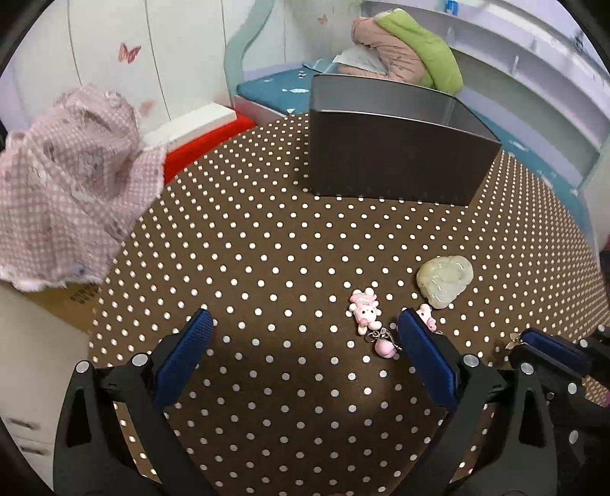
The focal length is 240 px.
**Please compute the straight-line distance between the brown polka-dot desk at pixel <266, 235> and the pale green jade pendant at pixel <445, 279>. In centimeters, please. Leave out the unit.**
11.7

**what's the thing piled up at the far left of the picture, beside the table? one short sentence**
It's a bundle of pink and white checked fabric.

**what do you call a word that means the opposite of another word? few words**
an antonym

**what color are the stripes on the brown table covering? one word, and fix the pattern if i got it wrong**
Dots

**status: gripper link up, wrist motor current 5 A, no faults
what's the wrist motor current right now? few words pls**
5 A

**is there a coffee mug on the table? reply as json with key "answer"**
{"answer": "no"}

